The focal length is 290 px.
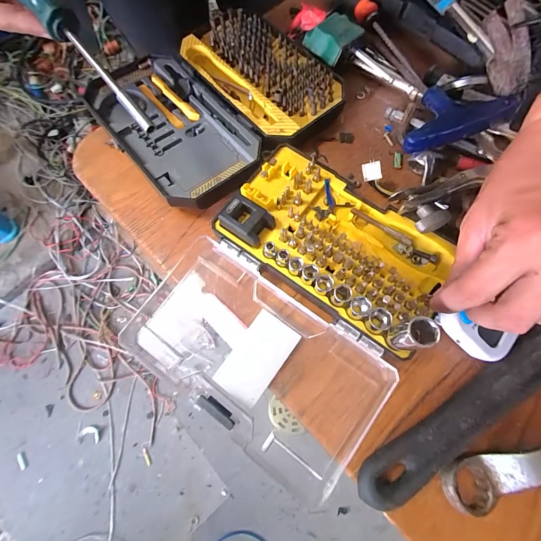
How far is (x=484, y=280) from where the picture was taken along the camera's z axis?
0.16m

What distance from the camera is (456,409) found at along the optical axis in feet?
0.69

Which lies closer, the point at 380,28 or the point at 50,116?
the point at 380,28

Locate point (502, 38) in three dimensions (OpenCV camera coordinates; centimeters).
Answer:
(18.8, -18.9, 23.5)

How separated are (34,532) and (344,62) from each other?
4.402 feet

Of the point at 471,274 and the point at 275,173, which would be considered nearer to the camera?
the point at 471,274

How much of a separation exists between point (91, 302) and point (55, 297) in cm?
13.4

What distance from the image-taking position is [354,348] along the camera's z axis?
232 mm

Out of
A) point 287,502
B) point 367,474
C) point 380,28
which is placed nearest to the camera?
point 367,474

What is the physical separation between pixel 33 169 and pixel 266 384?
1439mm

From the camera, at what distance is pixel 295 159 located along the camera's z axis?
0.898 feet

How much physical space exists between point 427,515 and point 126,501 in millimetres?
990

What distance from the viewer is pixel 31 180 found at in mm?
1166

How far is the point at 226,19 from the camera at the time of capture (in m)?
0.33

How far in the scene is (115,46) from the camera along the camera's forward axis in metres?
1.38

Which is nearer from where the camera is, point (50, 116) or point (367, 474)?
point (367, 474)

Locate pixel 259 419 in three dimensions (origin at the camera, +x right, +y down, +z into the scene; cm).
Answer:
(-0.8, 11.4, 22.0)

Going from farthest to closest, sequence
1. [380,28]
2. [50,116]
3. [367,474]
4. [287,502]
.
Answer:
[50,116]
[287,502]
[380,28]
[367,474]

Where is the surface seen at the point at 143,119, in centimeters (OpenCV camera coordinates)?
(-9.4, -11.2, 21.5)

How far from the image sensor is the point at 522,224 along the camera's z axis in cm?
14.0

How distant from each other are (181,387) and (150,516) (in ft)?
1.19

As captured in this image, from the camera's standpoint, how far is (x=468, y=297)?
0.549ft

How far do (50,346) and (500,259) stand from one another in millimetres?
1225
